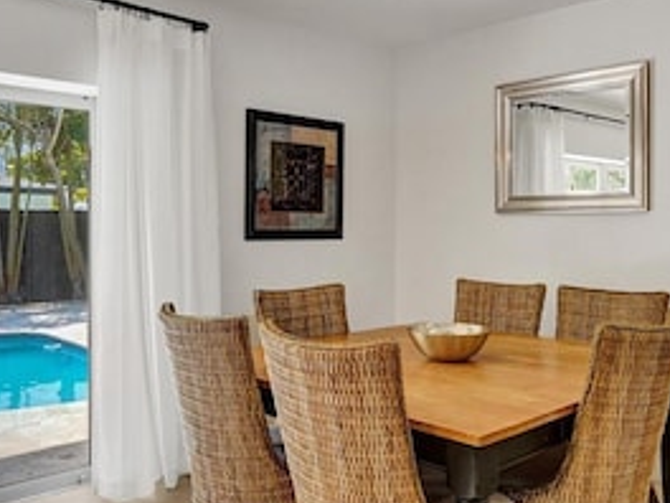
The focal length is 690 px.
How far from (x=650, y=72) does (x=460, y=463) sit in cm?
251

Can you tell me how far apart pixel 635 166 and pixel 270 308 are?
1958mm

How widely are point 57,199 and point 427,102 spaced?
230 cm

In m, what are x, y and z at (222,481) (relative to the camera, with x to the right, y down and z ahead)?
(-0.35, 0.72, 2.27)

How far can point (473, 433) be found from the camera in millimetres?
1677

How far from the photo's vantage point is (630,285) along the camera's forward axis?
347cm

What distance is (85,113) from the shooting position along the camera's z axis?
355cm

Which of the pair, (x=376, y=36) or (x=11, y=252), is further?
(x=376, y=36)

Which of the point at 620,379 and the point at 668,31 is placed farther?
the point at 668,31

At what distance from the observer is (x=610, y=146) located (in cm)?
351

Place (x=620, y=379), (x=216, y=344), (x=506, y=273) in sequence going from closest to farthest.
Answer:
1. (x=620, y=379)
2. (x=216, y=344)
3. (x=506, y=273)

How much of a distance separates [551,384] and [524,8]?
2415 mm

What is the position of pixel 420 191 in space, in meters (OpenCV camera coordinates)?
(0.58, -0.40, 4.52)

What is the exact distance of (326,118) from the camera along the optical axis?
4.30 meters

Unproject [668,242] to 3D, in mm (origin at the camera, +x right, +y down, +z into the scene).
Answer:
(1668, -48, 3320)

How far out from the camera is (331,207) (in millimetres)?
4326

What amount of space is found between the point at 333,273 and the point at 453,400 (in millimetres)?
2434

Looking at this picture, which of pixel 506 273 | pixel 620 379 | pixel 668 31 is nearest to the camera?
pixel 620 379

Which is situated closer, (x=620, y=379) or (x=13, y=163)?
(x=620, y=379)

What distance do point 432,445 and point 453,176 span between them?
8.94 feet

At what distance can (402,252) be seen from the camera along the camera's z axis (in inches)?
183

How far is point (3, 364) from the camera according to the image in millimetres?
3449

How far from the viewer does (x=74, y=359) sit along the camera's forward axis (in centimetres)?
369
